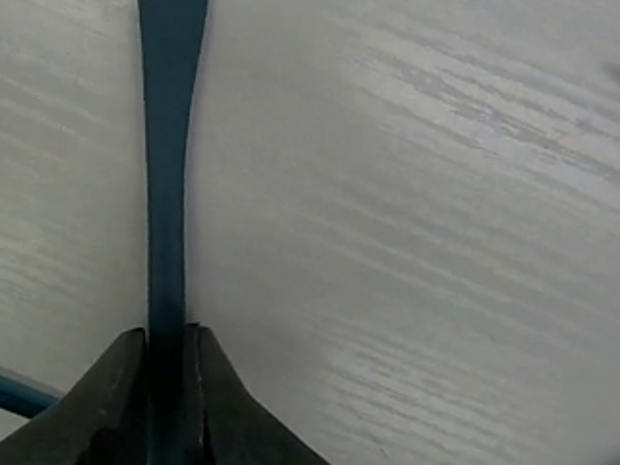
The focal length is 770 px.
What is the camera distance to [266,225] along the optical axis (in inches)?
5.89

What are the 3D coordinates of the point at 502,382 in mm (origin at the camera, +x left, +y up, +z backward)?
(-39, -31, -166)

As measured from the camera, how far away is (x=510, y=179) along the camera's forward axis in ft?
0.506

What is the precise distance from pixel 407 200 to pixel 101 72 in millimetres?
63

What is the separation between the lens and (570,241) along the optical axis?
0.523ft

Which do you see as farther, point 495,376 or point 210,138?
point 495,376

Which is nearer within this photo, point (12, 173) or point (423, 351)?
point (12, 173)

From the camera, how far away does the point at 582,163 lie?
156 mm

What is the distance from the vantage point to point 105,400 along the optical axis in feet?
0.331

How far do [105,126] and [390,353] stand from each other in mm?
73

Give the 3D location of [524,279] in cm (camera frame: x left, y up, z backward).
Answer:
(-4.2, -1.0, -16.0)

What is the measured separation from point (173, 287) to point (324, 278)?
0.098ft

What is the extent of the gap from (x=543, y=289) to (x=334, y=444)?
53 mm

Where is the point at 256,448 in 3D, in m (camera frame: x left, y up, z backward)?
(0.006, -0.024, -0.086)

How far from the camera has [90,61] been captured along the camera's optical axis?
0.137 meters

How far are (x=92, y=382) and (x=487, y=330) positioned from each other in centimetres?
8.6

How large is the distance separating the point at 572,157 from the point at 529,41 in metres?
0.024

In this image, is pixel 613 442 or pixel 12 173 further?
pixel 613 442

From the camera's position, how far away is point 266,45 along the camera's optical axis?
14.1 cm

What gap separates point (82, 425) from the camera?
0.299ft

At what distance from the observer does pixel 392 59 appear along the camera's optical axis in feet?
0.476
